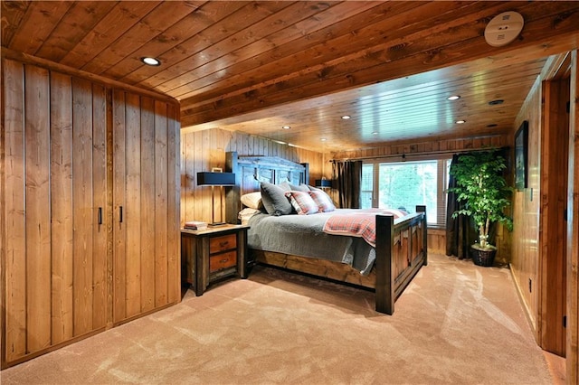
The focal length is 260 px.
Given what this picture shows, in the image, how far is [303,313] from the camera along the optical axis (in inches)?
101

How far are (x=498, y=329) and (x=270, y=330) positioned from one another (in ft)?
6.40

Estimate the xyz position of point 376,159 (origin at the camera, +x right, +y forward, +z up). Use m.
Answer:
(1.89, 5.73, 0.72)

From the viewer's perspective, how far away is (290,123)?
3889 mm

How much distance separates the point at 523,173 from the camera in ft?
9.43

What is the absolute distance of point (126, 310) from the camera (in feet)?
7.86

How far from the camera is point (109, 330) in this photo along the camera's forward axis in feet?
7.41

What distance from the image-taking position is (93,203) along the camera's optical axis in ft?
7.23

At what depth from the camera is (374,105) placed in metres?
3.04

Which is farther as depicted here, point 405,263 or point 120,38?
point 405,263

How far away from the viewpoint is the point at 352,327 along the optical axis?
2.30m

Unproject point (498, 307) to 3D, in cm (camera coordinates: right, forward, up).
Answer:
(212, 268, -117)

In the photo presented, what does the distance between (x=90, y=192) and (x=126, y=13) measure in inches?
57.1

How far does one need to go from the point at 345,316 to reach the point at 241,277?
1.58 metres

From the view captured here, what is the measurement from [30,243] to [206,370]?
60.4 inches

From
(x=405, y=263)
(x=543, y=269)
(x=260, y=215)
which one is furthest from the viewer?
(x=260, y=215)

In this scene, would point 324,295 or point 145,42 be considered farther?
point 324,295

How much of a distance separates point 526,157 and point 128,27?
3656 millimetres

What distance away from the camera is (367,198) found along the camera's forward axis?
19.8ft

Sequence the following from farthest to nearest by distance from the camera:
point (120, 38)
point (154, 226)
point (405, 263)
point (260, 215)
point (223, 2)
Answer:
1. point (260, 215)
2. point (405, 263)
3. point (154, 226)
4. point (120, 38)
5. point (223, 2)

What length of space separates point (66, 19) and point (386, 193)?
5.59m

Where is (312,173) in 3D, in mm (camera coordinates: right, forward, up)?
(548, 6277, 441)

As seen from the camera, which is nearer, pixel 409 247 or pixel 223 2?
pixel 223 2
